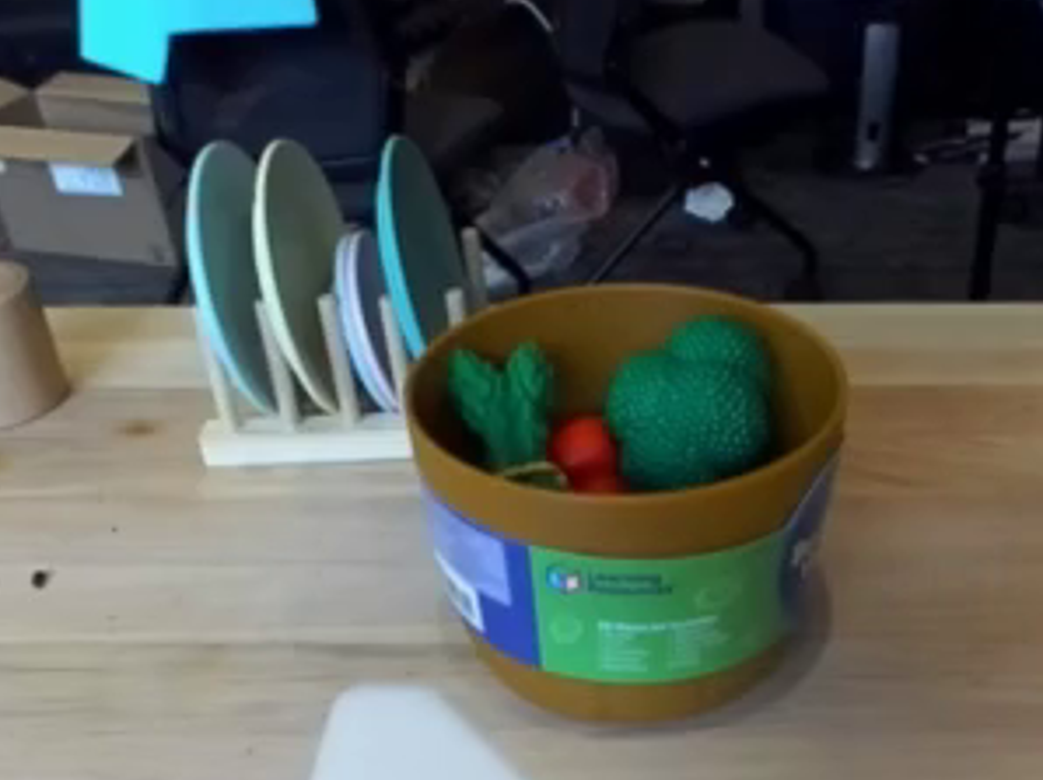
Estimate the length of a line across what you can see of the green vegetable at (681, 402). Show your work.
Physical size ≈ 5.5 cm
Endpoints: (603, 406), (771, 398)
Size in pixels = √((771 − 603)² + (406 − 398)²) = 168 px
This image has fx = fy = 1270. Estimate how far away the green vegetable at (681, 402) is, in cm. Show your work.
Depth = focal length × physical size / size in pixels = 1270 × 5.5 / 168 = 41.6 cm
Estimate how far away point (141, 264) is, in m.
2.882
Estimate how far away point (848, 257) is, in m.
2.833
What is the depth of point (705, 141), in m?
2.419
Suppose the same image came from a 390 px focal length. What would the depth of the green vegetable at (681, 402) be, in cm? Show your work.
Depth = focal length × physical size / size in pixels = 390 × 5.5 / 168 = 12.8 cm
